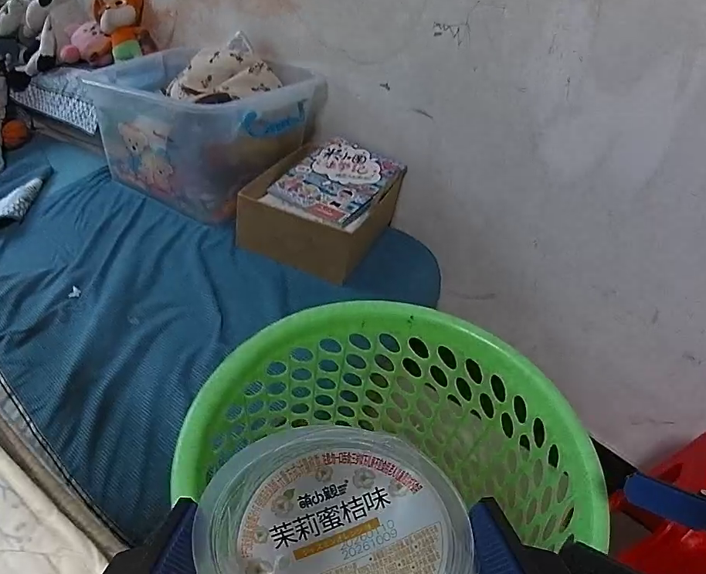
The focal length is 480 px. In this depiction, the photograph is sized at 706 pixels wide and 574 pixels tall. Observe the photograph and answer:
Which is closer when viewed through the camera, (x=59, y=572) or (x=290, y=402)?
(x=59, y=572)

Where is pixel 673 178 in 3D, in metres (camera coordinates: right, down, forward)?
(0.503, -0.199, 0.619)

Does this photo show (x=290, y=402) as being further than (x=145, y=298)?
No

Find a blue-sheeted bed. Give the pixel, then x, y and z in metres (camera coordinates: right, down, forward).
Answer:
[120, 300], at (-0.361, 0.008, 0.682)

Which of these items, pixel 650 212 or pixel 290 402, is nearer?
pixel 290 402

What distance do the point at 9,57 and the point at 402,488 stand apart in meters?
1.640

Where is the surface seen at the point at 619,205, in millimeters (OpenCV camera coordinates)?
(436, -155, 695)

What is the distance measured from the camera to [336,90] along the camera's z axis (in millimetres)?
899

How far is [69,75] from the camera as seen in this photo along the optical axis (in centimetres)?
102.7

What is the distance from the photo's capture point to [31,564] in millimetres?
140

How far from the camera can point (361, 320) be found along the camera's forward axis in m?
0.344

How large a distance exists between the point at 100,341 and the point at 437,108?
67.4cm

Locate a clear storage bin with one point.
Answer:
[212,122]

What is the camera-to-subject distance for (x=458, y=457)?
1.272 feet

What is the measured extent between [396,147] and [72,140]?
0.866 metres

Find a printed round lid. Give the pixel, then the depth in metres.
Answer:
(336, 547), 0.101 metres

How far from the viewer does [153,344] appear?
0.630m

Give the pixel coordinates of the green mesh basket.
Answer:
(487, 354)

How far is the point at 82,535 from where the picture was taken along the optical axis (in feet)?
0.522

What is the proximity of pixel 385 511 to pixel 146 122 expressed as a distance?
2.848ft

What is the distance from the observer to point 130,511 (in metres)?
0.458
